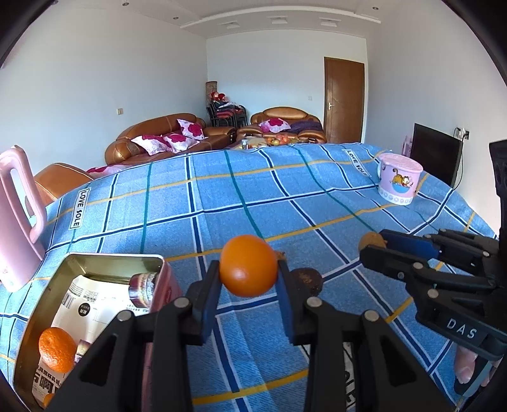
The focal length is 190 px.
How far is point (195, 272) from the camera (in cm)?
19.5
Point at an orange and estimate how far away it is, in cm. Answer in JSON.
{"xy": [249, 266], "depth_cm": 10.1}
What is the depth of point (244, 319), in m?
0.149
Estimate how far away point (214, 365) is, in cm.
11.3
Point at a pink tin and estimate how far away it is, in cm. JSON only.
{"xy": [400, 172], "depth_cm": 27.0}
